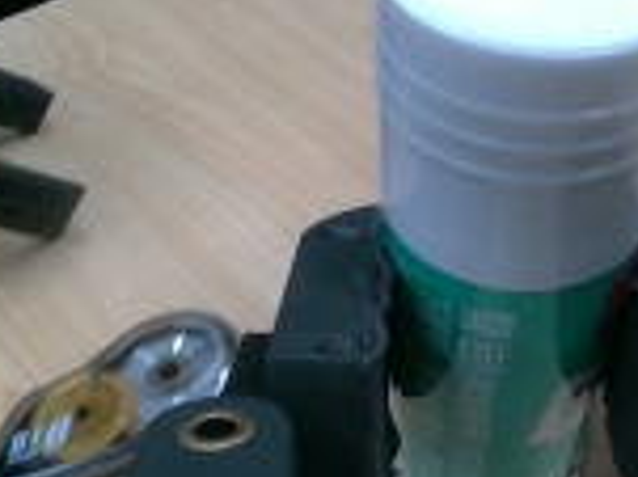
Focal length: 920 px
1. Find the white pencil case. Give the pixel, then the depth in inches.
I don't see a white pencil case.
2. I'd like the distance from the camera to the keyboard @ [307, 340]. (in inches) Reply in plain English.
No keyboard in view, so I can't say.
